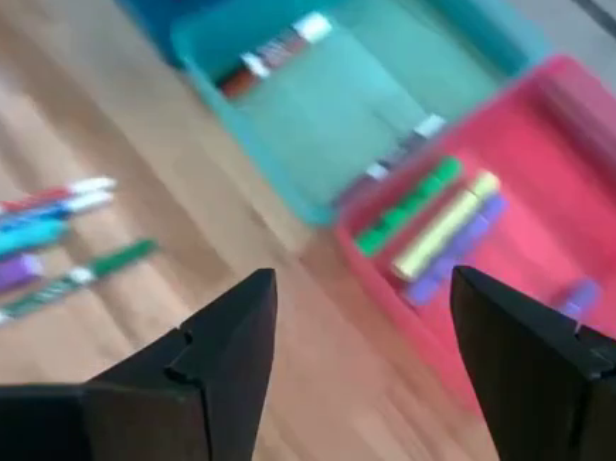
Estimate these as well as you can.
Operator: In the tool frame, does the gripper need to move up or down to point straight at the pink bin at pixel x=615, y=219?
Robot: It's down.
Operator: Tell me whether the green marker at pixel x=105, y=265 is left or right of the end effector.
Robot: It's left for the green marker at pixel x=105, y=265.
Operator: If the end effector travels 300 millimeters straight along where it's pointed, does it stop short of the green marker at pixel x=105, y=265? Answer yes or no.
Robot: No
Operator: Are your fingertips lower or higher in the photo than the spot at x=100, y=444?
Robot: In the photo, the fingertips appear higher than the spot at x=100, y=444.
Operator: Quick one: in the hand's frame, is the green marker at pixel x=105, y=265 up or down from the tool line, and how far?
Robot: It's 98 millimeters down in the gripper's frame.
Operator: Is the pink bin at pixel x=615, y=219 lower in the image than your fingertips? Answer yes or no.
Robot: No.
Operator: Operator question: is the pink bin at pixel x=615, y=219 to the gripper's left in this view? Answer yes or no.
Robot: No
